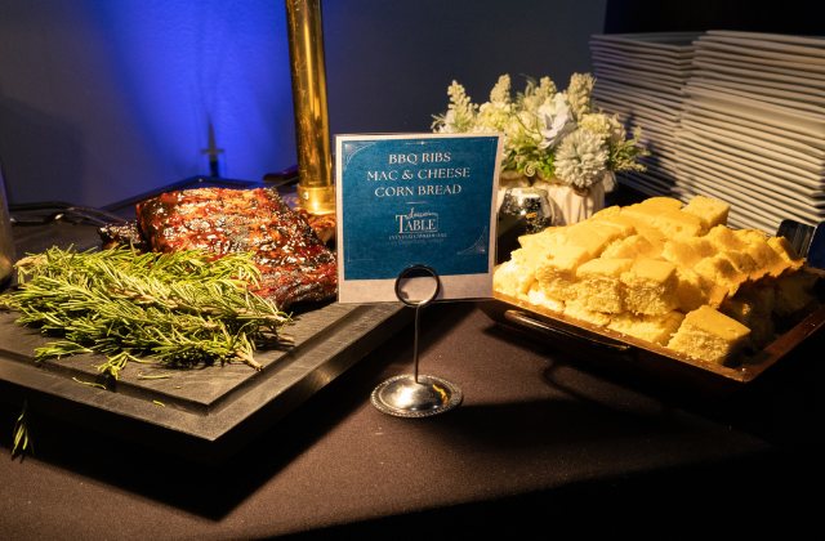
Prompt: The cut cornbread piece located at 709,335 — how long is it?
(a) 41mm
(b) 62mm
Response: (b)

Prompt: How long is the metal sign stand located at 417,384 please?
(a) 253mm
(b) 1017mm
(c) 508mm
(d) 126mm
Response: (d)

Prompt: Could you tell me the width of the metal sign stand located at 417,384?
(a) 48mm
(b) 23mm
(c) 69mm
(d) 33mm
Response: (c)

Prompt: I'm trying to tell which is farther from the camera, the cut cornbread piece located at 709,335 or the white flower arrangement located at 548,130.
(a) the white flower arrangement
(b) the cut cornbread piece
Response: (a)

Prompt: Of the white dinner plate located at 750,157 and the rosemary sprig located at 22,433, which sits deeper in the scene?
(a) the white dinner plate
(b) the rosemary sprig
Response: (a)

